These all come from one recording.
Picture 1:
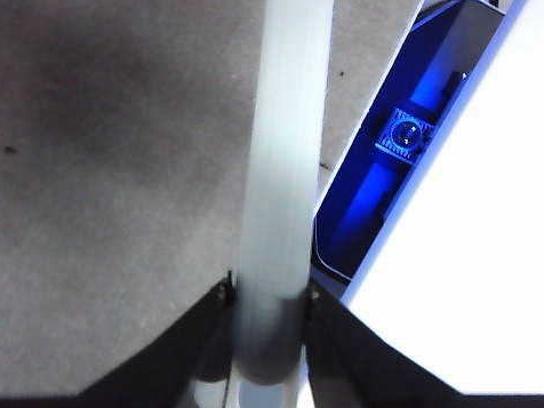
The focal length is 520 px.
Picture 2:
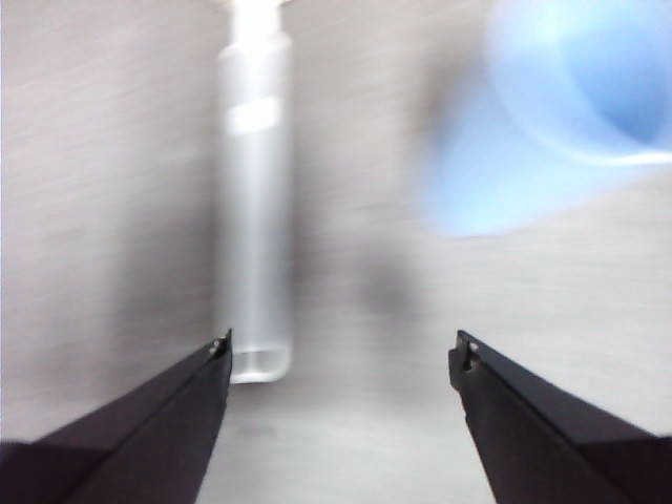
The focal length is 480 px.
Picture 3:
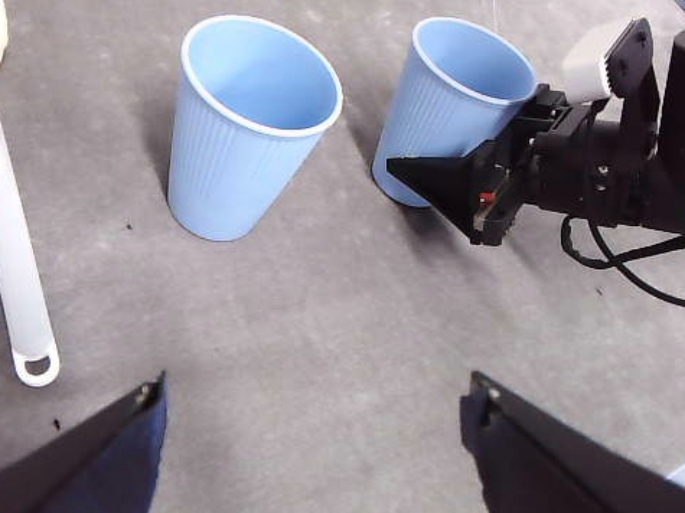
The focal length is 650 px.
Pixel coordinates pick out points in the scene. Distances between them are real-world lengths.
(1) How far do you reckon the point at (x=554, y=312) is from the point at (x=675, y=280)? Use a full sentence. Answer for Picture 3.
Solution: The straight-line distance between the point at (x=554, y=312) and the point at (x=675, y=280) is 14.9 cm.
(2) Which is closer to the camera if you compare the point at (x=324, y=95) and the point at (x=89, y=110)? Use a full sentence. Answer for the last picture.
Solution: Between the point at (x=324, y=95) and the point at (x=89, y=110), the one more in the foreground is the point at (x=324, y=95).
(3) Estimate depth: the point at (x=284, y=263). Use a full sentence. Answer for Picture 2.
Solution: The point at (x=284, y=263) lies at roughly 23.4 cm from the camera.
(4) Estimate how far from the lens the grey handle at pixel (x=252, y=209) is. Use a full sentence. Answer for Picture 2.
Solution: The distance between the lens and the grey handle at pixel (x=252, y=209) is 24.0 cm.
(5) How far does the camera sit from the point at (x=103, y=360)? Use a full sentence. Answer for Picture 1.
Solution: The photo places the point at (x=103, y=360) at a depth of 27.8 cm.
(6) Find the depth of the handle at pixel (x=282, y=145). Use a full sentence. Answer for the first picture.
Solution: The depth at the handle at pixel (x=282, y=145) is 11.6 cm.
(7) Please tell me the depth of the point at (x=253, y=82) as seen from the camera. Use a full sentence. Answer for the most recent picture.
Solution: The estimated depth of the point at (x=253, y=82) from the camera is 37.3 cm.
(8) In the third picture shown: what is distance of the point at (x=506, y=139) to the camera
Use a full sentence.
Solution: The point at (x=506, y=139) has a depth from the camera of 38.8 cm.
